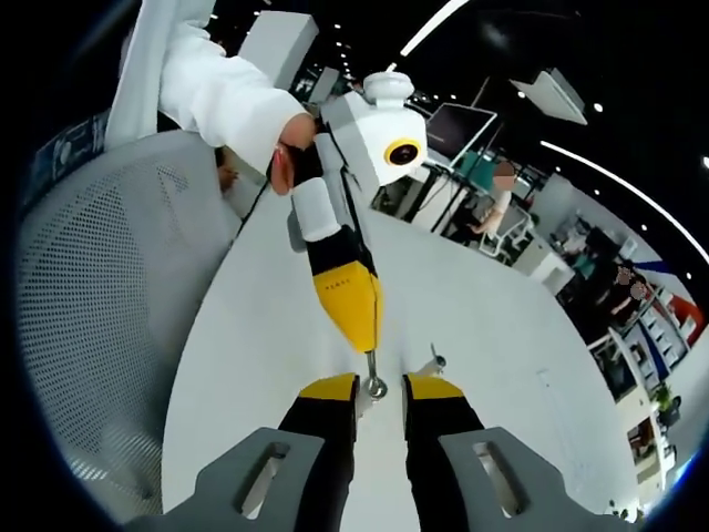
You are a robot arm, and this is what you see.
Relative to the camera, the point at [321, 351] sits at a depth of 23 cm.
Along the camera's viewing axis, the point at [202, 177] is 21 cm out.
The estimated depth of the point at [281, 284] from the camera is 28 cm.
The distance between the lens and the point at [192, 231] is 21 cm.
The estimated depth of the point at [281, 283] from the camera is 28 cm.
The vector from the point at [192, 231] to the point at [202, 177] has a length of 6 cm.
From the viewpoint of this photo, the point at [221, 259] is 27 cm away.
Seen from the camera, the point at [260, 112] lies at a depth of 14 cm.
